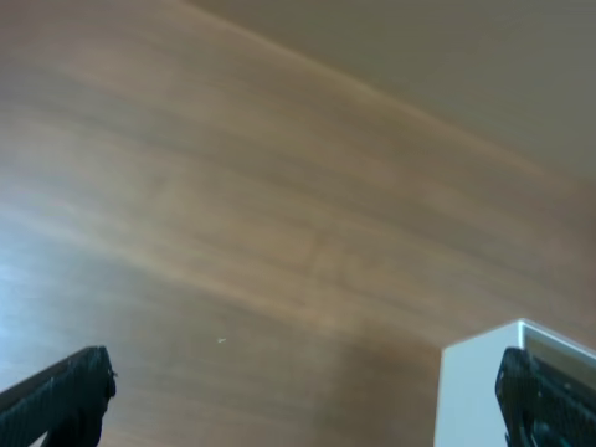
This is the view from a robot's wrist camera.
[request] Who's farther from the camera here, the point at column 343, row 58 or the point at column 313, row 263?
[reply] The more distant is the point at column 343, row 58.
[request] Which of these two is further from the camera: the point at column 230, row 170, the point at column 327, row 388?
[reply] I think the point at column 230, row 170.
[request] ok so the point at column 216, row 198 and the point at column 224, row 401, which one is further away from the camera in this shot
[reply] The point at column 216, row 198 is deeper.
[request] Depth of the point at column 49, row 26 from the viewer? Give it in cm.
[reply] The camera is 45.4 centimeters from the point at column 49, row 26.
